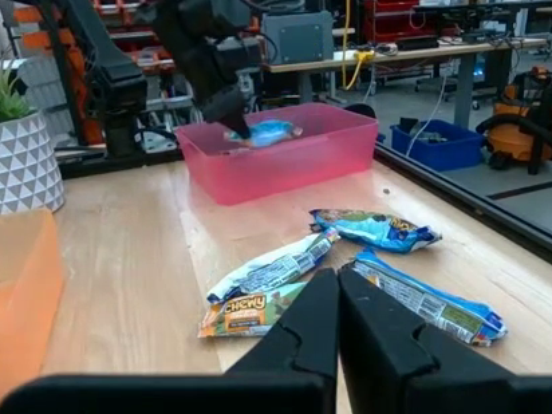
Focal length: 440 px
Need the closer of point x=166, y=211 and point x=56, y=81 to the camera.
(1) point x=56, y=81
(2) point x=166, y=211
2
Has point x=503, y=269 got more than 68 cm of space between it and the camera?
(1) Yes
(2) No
2
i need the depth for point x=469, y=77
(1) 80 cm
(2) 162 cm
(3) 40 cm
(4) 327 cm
4
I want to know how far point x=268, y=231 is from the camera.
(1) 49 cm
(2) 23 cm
1
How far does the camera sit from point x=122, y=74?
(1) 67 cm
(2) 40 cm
1
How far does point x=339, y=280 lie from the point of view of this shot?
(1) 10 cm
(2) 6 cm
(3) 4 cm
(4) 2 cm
1
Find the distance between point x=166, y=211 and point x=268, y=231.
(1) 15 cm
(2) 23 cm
1
